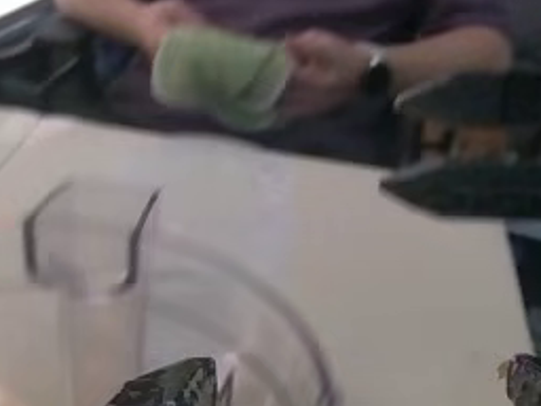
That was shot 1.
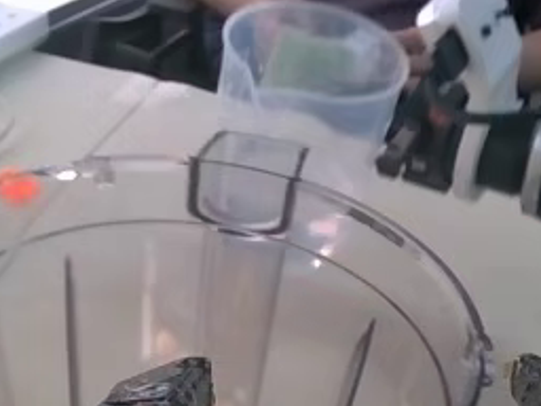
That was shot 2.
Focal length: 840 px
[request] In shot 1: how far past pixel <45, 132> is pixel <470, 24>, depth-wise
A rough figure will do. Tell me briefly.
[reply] Approximately 36 cm.
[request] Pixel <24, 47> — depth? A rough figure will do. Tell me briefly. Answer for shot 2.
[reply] Depth: 78 cm.
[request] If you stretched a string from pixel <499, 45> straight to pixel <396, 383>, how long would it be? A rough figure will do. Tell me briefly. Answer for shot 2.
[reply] They're about 26 cm apart.
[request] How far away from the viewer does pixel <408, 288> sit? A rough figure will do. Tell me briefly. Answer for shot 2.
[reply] It's roughly 21 cm from the lens.
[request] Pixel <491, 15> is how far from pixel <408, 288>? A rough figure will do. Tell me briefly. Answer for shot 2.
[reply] ~25 cm
